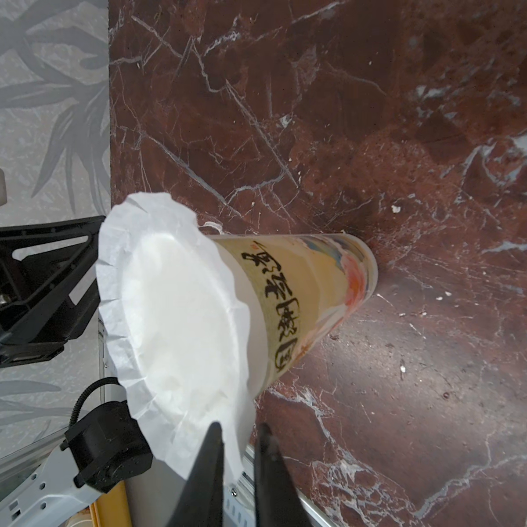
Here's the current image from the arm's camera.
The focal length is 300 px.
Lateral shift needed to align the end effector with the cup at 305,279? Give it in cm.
3.3 cm to the right.
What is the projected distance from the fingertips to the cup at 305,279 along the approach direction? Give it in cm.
Roughly 6.6 cm.
